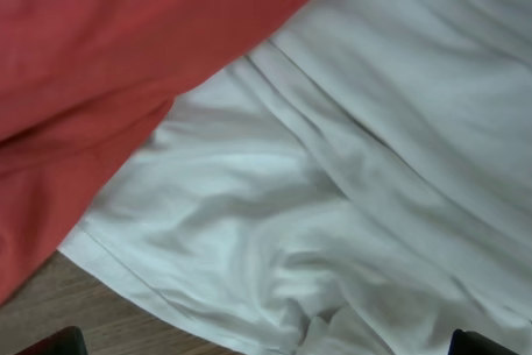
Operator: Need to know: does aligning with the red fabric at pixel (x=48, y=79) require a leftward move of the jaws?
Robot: yes
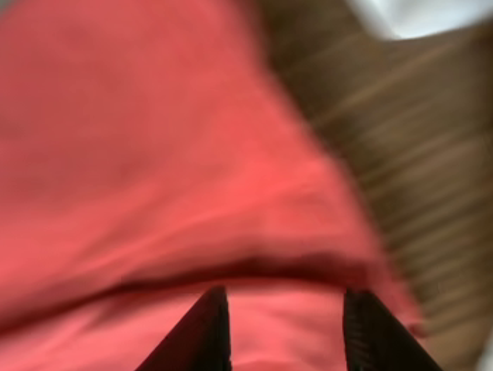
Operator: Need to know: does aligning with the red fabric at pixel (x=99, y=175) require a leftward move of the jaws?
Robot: yes
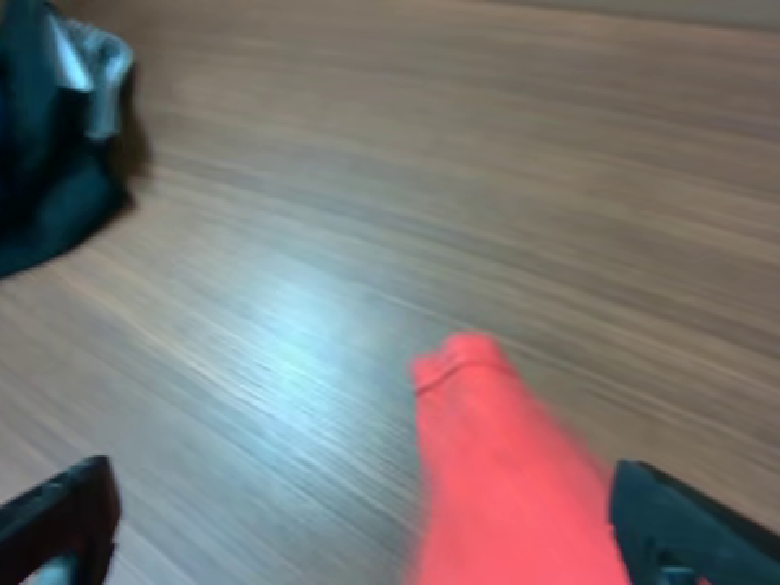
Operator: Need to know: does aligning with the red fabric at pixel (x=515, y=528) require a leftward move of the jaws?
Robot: no
